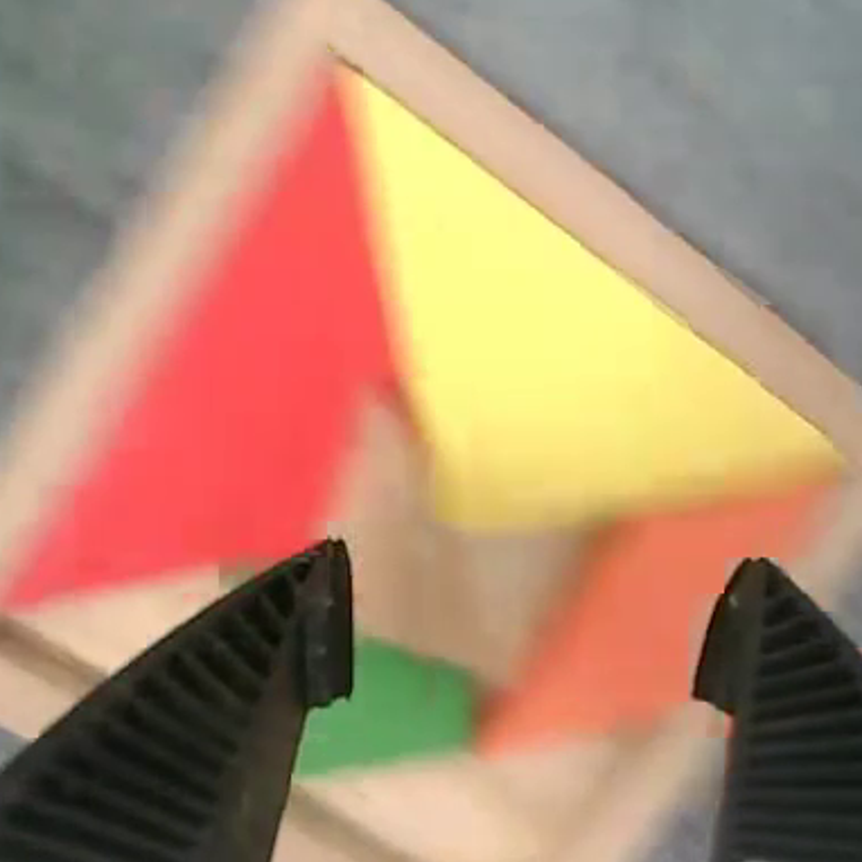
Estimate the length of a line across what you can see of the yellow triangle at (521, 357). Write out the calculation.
Physical size ≈ 4.1 cm
Opposite edges: (434, 471), (597, 260)
Size in pixels = √((597 - 434)² + (471 - 260)²) = 267 px
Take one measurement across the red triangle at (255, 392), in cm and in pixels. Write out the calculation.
Physical size ≈ 3.1 cm
Opposite edges: (167, 341), (346, 446)
Size in pixels = √((346 - 167)² + (446 - 341)²) = 208 px
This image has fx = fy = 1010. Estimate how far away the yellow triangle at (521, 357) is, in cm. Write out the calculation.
Distance = focal length × physical size / size in pixels = 1010 × 4.1 / 267 = 15.5 cm
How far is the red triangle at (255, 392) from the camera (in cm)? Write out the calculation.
Distance = focal length × physical size / size in pixels = 1010 × 3.1 / 208 = 15.1 cm
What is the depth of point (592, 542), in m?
0.163
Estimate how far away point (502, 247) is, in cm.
15.3
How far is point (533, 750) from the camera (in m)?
0.177
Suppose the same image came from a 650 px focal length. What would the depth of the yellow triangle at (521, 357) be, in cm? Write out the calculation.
Distance = focal length × physical size / size in pixels = 650 × 4.1 / 267 = 10.0 cm
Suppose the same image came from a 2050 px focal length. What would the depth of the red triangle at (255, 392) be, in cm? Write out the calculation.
Distance = focal length × physical size / size in pixels = 2050 × 3.1 / 208 = 30.6 cm
